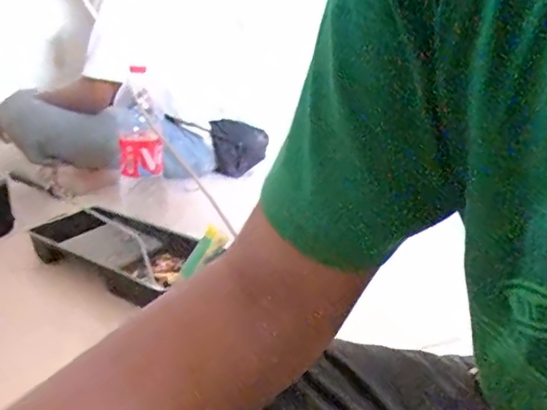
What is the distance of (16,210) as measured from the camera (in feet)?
3.647

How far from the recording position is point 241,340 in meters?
0.315

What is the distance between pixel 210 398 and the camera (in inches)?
12.06

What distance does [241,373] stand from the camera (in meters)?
0.311

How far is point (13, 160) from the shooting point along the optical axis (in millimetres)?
1654

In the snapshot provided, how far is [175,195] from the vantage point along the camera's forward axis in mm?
1206

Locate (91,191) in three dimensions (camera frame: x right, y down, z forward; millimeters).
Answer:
(-436, -33, 1223)

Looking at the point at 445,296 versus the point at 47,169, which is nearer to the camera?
the point at 445,296

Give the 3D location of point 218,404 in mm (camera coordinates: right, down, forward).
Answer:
(-33, 119, 306)

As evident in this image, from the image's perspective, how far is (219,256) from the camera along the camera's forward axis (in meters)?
0.802

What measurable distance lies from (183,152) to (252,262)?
95.6 centimetres

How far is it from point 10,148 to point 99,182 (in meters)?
0.573

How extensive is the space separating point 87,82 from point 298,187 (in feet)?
3.343

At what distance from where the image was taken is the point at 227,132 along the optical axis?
4.459 ft

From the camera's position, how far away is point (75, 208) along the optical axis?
1.229 m

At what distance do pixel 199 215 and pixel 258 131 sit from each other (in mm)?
301

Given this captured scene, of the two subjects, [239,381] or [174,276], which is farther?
[174,276]

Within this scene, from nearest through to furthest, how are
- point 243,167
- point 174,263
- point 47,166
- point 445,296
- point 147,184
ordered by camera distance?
point 445,296 < point 174,263 < point 147,184 < point 47,166 < point 243,167

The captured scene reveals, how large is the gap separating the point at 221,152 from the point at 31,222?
0.486 meters

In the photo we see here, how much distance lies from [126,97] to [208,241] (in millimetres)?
381

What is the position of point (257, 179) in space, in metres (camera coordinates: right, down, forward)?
(-0.044, -0.069, 1.403)

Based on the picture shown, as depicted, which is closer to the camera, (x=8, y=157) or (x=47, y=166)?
(x=47, y=166)

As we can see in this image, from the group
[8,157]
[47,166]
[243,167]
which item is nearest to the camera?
[47,166]
